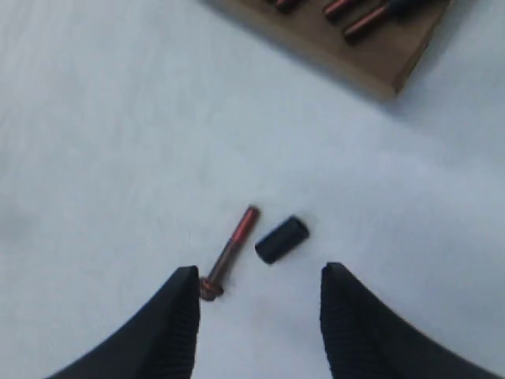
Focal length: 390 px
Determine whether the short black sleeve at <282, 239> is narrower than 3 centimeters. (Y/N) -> Y
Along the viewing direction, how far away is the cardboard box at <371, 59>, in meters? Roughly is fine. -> About 0.24 meters.
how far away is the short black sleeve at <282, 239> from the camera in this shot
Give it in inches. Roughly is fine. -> 10 inches.
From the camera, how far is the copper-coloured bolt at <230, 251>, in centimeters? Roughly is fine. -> Somewhere near 27 centimeters.
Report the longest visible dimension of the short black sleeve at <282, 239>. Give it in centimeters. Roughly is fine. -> close to 4 centimeters
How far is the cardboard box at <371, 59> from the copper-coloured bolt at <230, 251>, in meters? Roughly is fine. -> Just about 0.15 meters.
